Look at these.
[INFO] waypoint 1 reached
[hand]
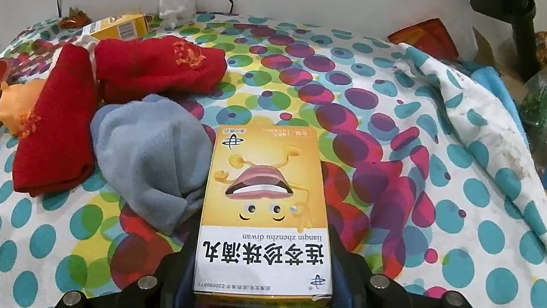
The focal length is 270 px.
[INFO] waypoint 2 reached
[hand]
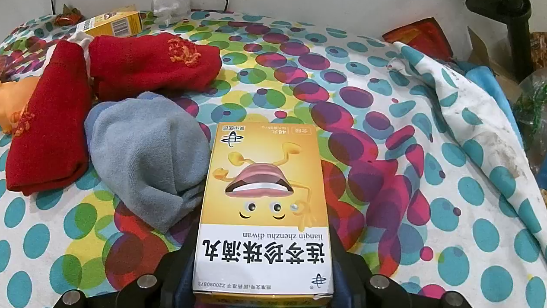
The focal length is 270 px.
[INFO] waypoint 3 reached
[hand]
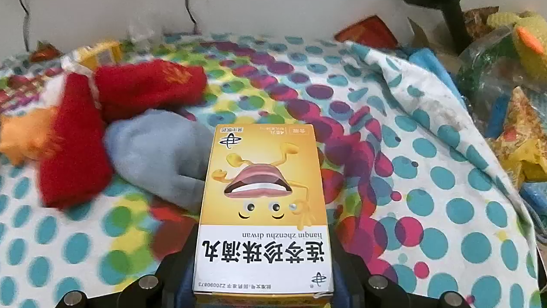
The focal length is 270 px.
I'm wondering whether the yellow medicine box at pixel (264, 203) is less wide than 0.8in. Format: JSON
{"result": false}
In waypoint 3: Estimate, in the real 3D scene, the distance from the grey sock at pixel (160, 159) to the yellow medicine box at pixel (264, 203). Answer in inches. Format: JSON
{"result_in": 2.9}
